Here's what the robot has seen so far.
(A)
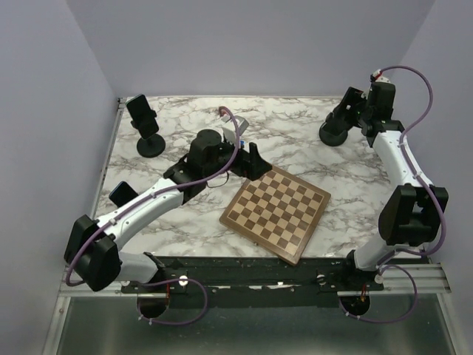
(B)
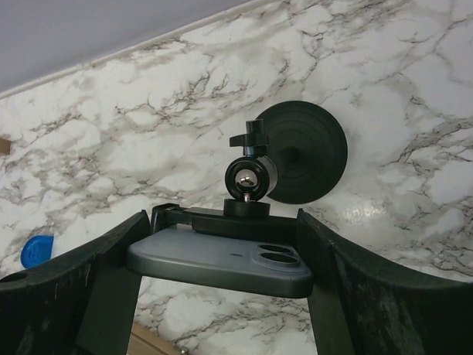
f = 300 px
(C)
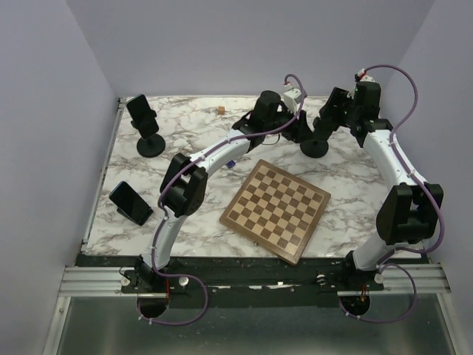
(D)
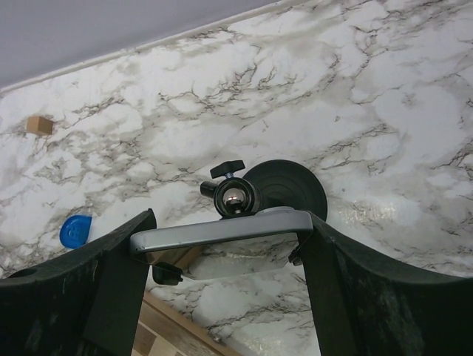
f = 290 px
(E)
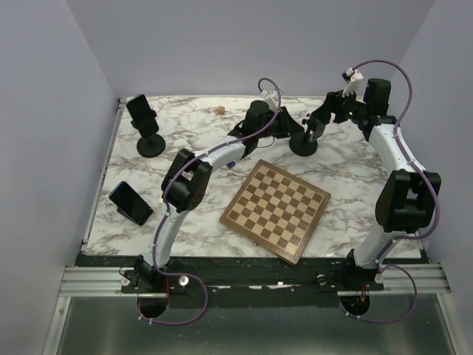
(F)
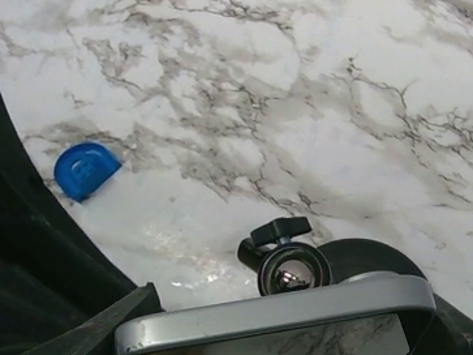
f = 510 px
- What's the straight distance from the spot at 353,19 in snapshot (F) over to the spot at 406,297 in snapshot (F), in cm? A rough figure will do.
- Roughly 37 cm.
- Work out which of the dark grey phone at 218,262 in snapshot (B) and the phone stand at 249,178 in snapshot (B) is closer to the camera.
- The dark grey phone.
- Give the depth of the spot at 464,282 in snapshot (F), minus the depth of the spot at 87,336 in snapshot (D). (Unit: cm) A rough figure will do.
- 24 cm.
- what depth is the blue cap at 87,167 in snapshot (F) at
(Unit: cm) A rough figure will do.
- Roughly 44 cm.
